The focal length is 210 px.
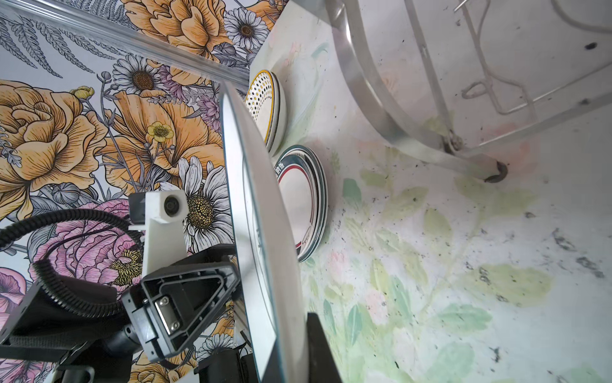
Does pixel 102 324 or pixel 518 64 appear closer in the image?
pixel 518 64

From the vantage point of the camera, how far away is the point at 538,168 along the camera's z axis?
0.504 ft

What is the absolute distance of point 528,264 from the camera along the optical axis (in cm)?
15.5

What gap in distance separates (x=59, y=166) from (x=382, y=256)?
2.528 ft

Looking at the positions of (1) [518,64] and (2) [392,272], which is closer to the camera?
(1) [518,64]

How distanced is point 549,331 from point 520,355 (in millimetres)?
26

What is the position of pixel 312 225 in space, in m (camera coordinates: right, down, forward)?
(0.019, 0.033, 0.329)

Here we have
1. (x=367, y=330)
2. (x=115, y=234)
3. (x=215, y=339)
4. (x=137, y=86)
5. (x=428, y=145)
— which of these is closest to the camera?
(x=428, y=145)

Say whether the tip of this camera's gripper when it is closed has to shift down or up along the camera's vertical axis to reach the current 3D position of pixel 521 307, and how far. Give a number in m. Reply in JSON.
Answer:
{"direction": "down", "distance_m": 0.021}

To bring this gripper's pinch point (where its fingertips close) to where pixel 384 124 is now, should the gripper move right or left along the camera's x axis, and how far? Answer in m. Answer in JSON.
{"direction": "right", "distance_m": 0.046}

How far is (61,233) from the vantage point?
0.535m

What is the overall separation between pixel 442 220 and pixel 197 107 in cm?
76.9

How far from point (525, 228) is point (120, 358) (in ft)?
1.300

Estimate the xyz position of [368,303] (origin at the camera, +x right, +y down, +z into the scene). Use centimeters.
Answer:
(8.8, 11.9, 27.2)

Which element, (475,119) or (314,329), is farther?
(475,119)

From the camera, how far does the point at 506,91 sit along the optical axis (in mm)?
171

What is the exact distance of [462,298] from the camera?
188 mm

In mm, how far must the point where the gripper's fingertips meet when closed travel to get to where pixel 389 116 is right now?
103

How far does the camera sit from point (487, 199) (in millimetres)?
176

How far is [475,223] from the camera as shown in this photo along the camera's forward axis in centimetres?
18.3

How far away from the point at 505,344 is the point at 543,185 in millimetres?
114

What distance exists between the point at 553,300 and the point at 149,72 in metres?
0.913

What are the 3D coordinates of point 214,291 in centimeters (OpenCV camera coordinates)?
(-7.4, 7.2, 18.6)

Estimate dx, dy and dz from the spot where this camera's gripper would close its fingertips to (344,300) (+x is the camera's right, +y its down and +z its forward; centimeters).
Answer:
(6.5, 8.1, 21.4)

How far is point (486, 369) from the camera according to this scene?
0.172 m

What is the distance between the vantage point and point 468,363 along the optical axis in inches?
7.15

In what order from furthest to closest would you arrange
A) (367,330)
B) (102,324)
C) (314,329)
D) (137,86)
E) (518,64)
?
(137,86) > (367,330) > (102,324) > (518,64) > (314,329)
